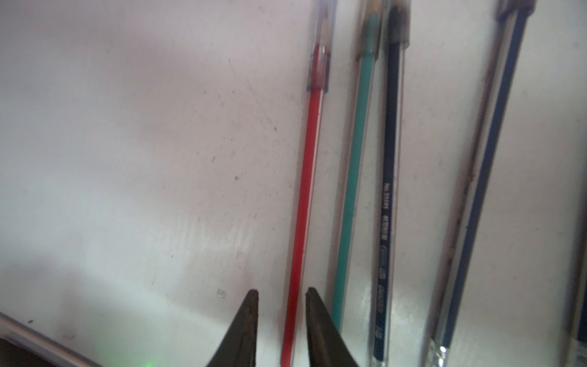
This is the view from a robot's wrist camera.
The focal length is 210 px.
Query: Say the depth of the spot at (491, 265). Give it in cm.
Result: The spot at (491, 265) appears at a camera distance of 9.6 centimeters.
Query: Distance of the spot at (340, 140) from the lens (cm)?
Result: The z-distance from the camera to the spot at (340, 140) is 10.3 centimeters.
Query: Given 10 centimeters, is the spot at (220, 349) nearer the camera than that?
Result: yes
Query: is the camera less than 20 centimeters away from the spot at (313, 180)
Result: yes
